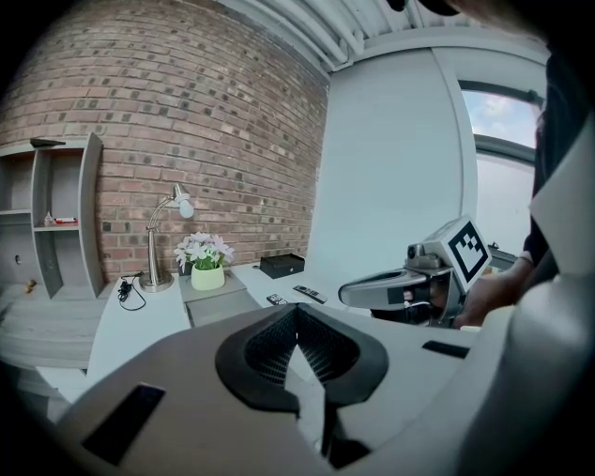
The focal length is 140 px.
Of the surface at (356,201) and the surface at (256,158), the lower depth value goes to the surface at (256,158).
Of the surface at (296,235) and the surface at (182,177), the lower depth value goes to the surface at (182,177).
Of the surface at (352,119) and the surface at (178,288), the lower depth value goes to the surface at (178,288).
